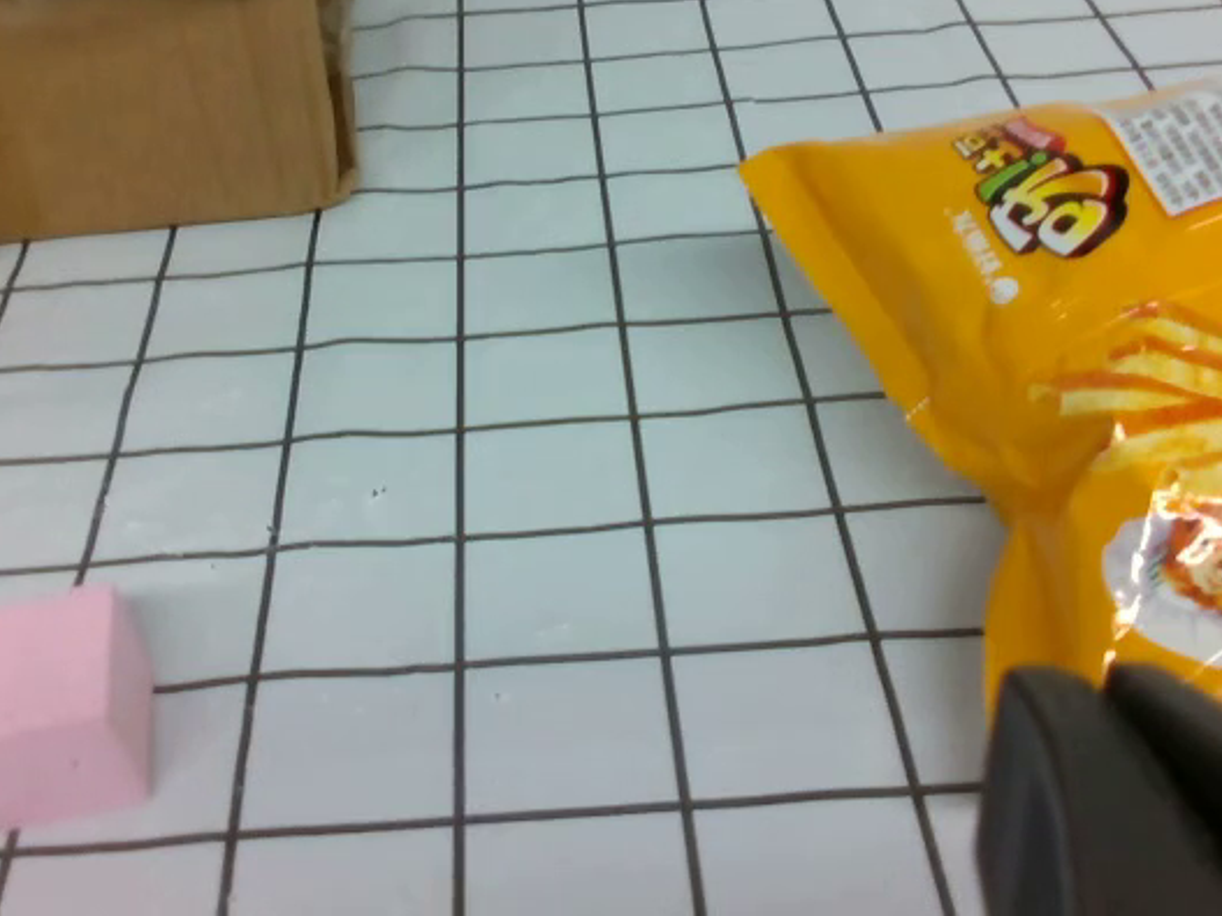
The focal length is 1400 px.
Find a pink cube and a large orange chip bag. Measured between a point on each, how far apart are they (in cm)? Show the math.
Pink cube: at (42, 706), depth ≈ 29.1 cm
Large orange chip bag: at (1053, 277), depth ≈ 31.0 cm
Difference across the image ≈ 23.3 cm
Depth difference = 31.0 - 29.1 = 1.9 cm
Total distance = √(difference across the image² + depth difference²) = √(23.3² + 1.9²) = 23.4 cm
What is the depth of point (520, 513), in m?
0.370
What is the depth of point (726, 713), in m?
0.324
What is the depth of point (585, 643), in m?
0.339
